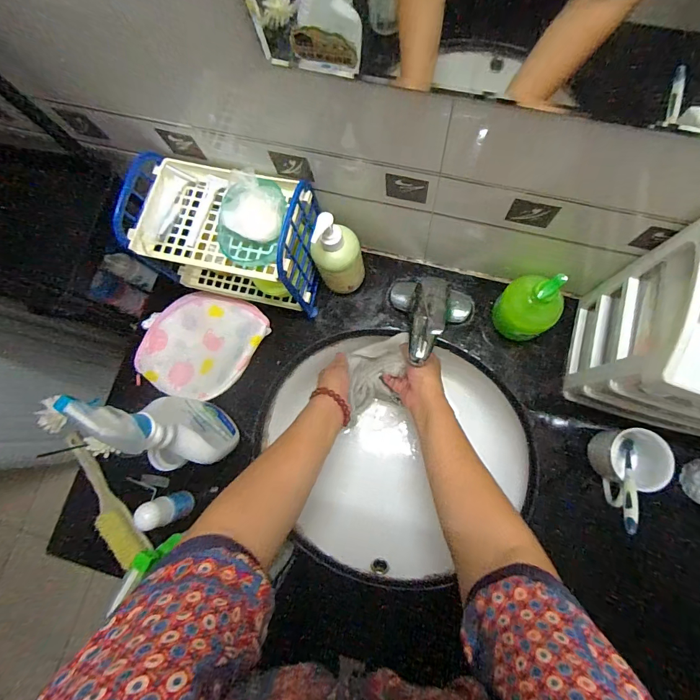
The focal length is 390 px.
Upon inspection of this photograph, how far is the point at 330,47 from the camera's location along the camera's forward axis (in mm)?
290

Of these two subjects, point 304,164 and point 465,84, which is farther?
point 465,84

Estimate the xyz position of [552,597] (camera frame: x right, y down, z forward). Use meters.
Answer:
(0.170, 0.205, 0.321)

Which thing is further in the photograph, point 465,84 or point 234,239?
point 465,84

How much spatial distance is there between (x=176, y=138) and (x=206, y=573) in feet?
1.61

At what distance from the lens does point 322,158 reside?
50.6cm

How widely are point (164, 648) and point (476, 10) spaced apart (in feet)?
3.23

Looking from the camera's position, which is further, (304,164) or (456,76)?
(456,76)

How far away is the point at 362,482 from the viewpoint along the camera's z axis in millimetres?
688

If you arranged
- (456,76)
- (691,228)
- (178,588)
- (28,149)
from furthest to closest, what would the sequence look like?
1. (456,76)
2. (28,149)
3. (691,228)
4. (178,588)

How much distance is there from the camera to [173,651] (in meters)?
0.26

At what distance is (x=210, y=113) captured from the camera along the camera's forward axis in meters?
0.55

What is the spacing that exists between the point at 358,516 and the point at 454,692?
1.102 ft

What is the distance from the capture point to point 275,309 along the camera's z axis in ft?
2.09

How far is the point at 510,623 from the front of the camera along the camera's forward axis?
315mm

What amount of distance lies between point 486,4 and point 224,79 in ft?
1.67

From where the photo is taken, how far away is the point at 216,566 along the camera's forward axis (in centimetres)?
33.3

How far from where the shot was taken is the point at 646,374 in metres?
0.38

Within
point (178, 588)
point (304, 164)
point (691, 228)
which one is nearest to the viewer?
point (178, 588)

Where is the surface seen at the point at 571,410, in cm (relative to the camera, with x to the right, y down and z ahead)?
(34.4, 9.2, 57.9)

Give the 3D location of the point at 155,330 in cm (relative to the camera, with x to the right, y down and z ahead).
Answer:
(-31.3, -3.5, 65.2)

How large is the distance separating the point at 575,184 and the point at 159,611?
67.7 cm

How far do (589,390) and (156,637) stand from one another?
1.737 feet
